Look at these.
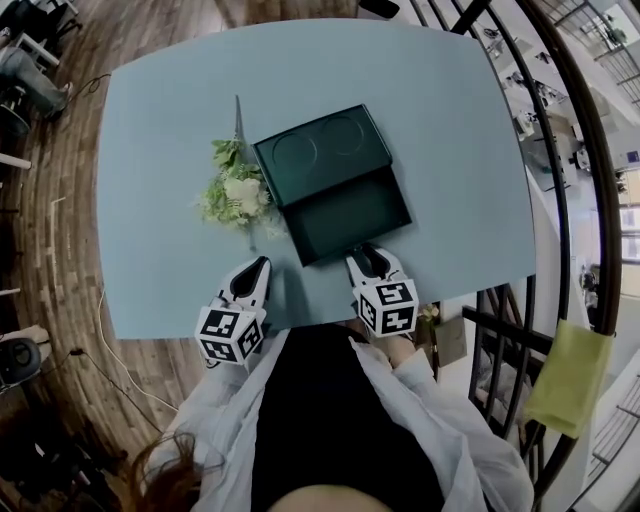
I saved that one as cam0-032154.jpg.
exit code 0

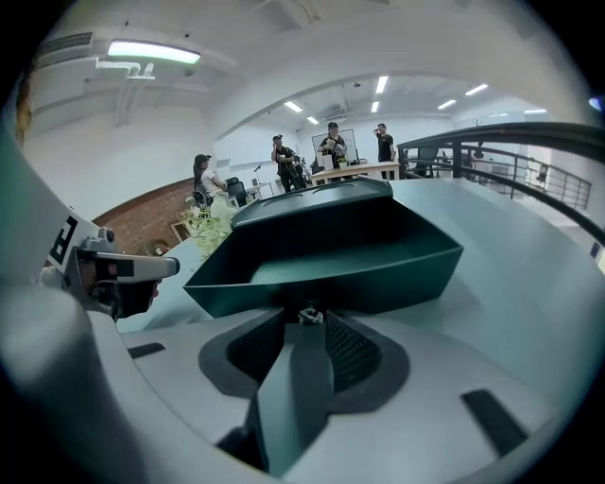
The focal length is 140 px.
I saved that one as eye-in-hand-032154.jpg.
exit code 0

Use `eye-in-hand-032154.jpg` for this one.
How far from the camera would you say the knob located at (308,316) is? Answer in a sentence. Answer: It's about 11 centimeters away.
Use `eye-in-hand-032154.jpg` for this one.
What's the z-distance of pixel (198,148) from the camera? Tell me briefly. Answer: Somewhere near 239 centimeters.
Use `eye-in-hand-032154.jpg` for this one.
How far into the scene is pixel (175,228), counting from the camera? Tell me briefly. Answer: Estimated at 225 centimeters.
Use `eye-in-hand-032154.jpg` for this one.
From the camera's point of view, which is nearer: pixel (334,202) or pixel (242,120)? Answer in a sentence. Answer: Pretty sure it's pixel (334,202).
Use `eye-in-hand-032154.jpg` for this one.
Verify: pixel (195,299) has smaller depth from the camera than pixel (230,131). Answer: yes
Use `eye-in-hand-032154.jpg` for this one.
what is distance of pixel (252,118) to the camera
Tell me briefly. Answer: 224 centimeters.
